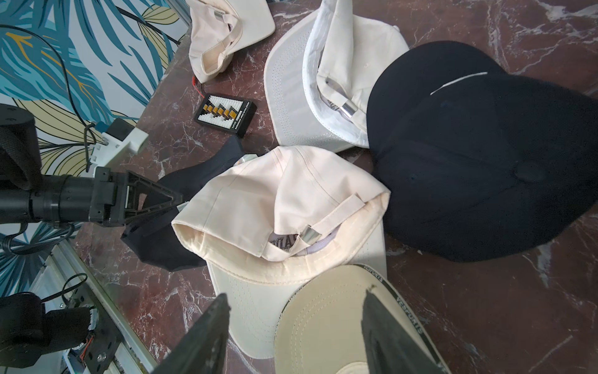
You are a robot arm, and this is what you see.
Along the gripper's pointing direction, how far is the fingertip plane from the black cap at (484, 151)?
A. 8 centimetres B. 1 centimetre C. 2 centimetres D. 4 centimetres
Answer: A
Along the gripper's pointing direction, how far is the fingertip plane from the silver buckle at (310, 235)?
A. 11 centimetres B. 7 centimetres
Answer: A
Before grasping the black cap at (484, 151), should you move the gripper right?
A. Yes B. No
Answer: A
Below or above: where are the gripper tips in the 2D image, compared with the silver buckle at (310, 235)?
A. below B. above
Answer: A
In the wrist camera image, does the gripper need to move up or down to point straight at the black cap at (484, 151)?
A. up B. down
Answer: A
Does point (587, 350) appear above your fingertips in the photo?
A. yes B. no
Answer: B
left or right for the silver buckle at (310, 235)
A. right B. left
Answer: A
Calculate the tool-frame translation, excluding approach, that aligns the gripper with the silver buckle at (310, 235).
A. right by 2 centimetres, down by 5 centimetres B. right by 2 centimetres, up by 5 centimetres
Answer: A
